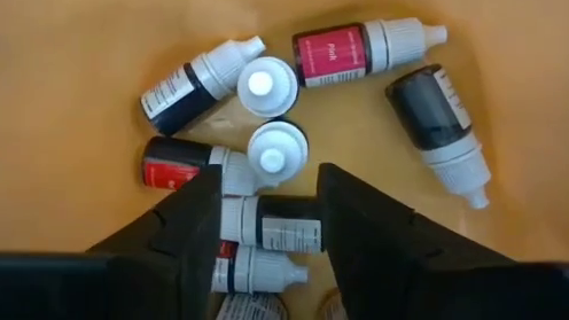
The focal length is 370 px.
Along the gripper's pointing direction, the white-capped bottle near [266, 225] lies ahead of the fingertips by 7 millimetres.
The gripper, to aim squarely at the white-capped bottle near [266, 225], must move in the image down.
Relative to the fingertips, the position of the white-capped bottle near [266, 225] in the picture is lower.
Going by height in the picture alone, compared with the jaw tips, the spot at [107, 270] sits lower.
